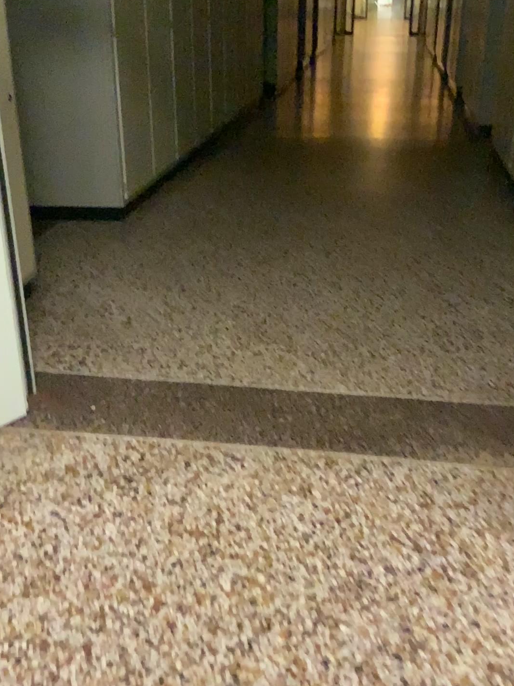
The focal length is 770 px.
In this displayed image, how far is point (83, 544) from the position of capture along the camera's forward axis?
214 cm

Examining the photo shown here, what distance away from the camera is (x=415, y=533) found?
7.11 ft

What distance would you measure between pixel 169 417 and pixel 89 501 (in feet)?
1.65

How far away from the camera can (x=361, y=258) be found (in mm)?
4242

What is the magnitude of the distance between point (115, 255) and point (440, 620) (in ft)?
9.86

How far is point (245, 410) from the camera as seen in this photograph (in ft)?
9.11

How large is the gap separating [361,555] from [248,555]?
11.9 inches

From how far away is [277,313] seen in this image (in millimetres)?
3570

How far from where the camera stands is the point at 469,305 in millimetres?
3621

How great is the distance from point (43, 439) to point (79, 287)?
1.43m

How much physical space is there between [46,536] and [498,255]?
3.05 m

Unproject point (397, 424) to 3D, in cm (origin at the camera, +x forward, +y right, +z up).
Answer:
(268, 49, -28)

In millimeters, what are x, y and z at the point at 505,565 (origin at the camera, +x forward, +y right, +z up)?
(2043, 656, -587)

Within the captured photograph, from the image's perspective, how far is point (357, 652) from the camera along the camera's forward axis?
1.79m

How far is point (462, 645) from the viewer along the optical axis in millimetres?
1805

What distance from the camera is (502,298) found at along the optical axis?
12.2ft

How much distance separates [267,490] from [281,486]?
5 cm

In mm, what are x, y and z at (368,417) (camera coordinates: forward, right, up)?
(2726, 394, -264)
